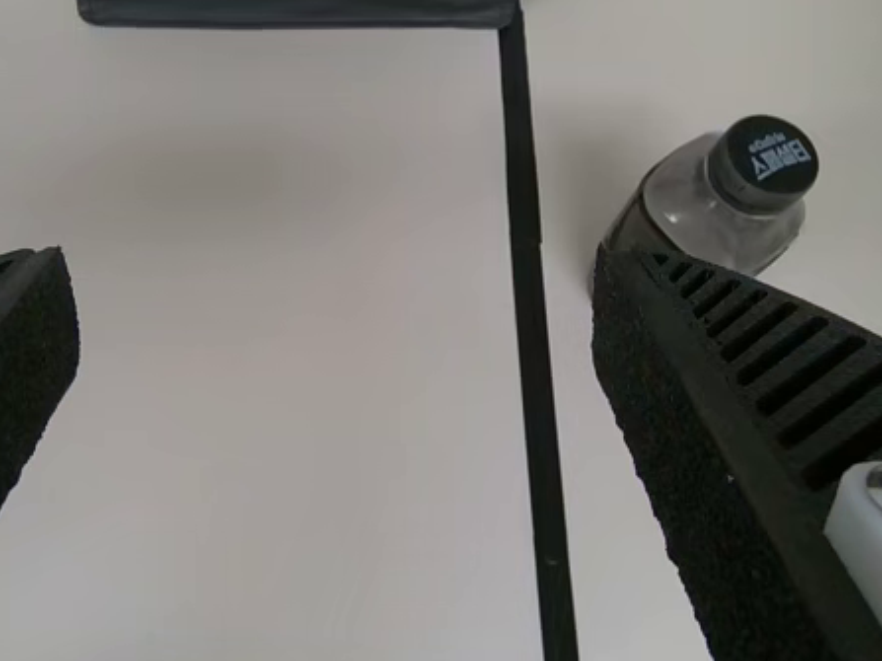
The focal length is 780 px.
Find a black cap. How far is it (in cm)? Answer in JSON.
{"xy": [764, 164], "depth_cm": 31.0}
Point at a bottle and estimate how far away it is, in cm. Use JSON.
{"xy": [725, 204], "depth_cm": 31.8}
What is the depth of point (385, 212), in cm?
47.4
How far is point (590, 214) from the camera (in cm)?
48.0
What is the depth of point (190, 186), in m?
0.475
